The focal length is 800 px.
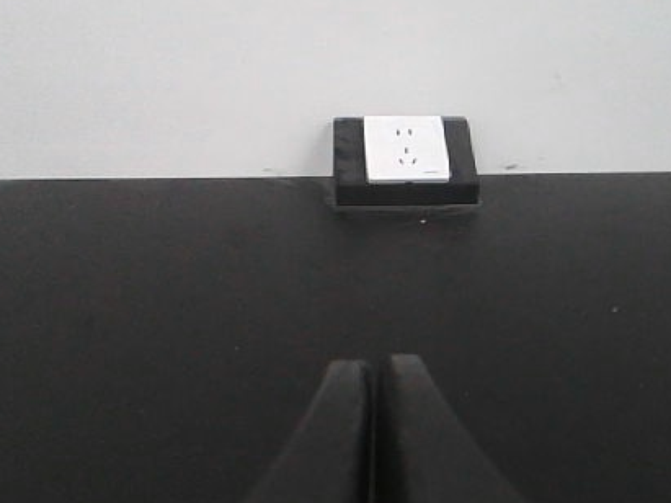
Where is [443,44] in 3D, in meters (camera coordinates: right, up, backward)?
(0.114, 0.218, -0.836)

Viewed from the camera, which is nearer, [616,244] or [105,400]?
[105,400]

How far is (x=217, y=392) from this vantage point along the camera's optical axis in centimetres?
53.5

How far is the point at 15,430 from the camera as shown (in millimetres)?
504

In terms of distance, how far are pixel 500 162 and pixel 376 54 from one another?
0.189 meters

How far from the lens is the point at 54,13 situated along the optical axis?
2.642 ft

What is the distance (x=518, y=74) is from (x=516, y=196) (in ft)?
0.441

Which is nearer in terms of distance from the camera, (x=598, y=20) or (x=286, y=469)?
(x=286, y=469)

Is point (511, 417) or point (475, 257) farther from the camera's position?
point (475, 257)

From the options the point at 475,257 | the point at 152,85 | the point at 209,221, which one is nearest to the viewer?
the point at 475,257

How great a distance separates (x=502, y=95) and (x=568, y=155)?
0.109 m

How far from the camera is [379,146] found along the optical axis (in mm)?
825

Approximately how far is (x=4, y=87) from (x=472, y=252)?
505mm

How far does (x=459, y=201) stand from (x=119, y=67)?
1.228ft

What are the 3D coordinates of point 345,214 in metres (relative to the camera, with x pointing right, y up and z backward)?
(0.010, 0.037, -0.795)

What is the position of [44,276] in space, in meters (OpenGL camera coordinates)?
(-0.240, -0.020, -0.683)

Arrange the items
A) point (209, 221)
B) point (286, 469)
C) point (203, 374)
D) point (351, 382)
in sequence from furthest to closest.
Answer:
point (209, 221) > point (203, 374) > point (351, 382) > point (286, 469)

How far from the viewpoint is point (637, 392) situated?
1.745 ft

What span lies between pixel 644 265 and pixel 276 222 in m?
0.339

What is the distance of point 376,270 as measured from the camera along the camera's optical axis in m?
0.689

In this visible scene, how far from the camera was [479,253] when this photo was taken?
0.719 meters

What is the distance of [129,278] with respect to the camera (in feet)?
2.228

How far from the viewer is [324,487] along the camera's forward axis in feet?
0.271
